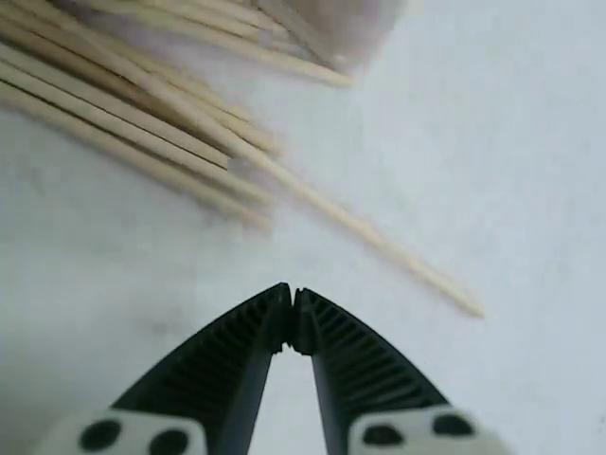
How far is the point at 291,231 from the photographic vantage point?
169mm

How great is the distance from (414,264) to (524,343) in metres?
0.07

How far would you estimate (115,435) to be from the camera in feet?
0.24

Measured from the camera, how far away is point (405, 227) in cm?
17.9

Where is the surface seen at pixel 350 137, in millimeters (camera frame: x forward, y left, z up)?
(171, -15, 36)

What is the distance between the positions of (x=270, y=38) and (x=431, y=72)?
0.07 metres

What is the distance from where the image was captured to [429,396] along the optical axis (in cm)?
8.6

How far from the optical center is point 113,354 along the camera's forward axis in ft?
0.52

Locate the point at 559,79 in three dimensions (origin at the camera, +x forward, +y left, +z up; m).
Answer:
(0.193, -0.111, 0.067)

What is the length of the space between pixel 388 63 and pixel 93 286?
0.14 meters

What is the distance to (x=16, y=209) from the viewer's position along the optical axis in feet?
0.48

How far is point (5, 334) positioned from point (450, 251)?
0.564ft

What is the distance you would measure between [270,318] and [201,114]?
84 millimetres

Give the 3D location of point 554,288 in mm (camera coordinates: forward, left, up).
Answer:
(199, -112, -28)

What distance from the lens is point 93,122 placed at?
151 mm

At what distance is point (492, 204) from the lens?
18.7 centimetres

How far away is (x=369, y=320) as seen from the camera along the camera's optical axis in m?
0.18

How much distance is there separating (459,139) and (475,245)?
0.152ft
